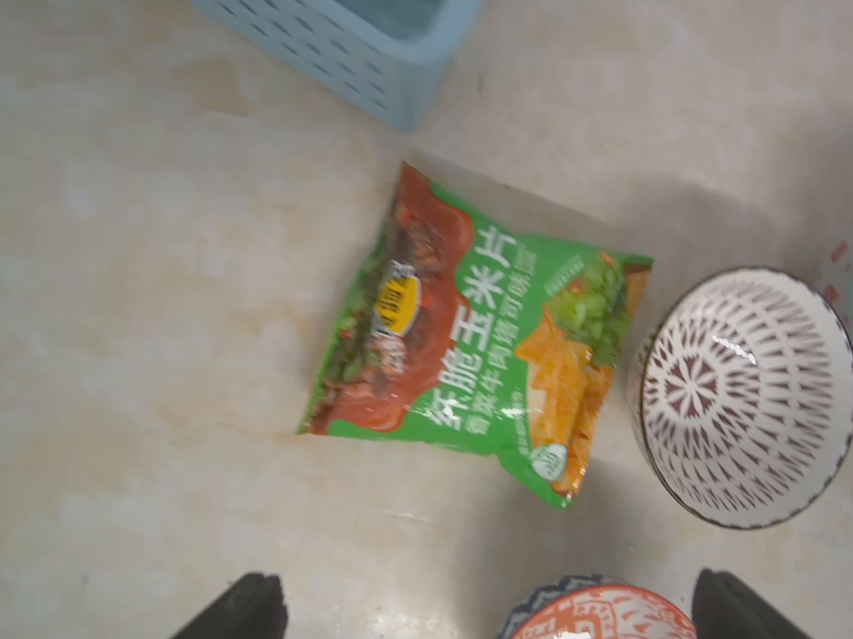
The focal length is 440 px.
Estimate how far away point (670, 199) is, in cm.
26.1
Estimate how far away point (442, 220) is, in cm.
20.4
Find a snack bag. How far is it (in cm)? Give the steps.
Pixel: (473, 354)
Edges: (347, 296), (608, 389)
Size in the image = √((608 − 347)² + (389 − 296)²) = 277 px
Physical size ≈ 13.7 cm
Depth = focal length × physical size ÷ size in the image = 440 × 13.7 ÷ 277 = 21.8 cm
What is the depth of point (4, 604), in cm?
20.4
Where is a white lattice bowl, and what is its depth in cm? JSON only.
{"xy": [744, 385], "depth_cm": 24.6}
